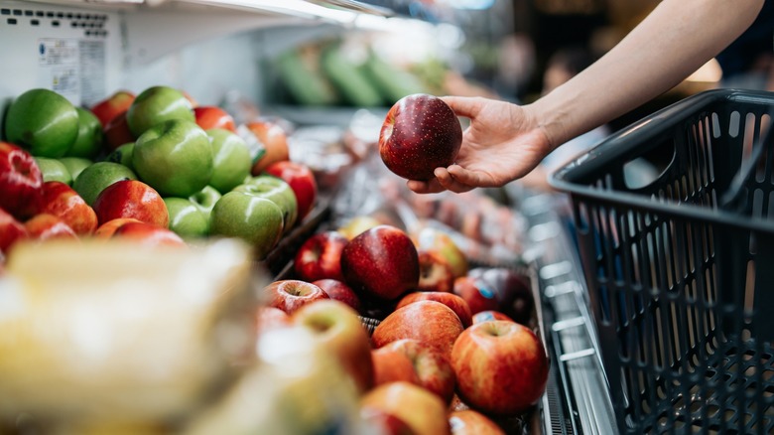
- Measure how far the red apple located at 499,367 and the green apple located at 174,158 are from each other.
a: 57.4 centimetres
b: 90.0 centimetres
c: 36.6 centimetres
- c
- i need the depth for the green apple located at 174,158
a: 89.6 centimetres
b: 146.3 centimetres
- a
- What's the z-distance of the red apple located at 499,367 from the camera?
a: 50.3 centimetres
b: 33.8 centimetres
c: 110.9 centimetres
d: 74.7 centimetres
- d
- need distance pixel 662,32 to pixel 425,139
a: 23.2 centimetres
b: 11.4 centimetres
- a
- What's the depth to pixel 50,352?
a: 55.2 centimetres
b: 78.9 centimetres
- a
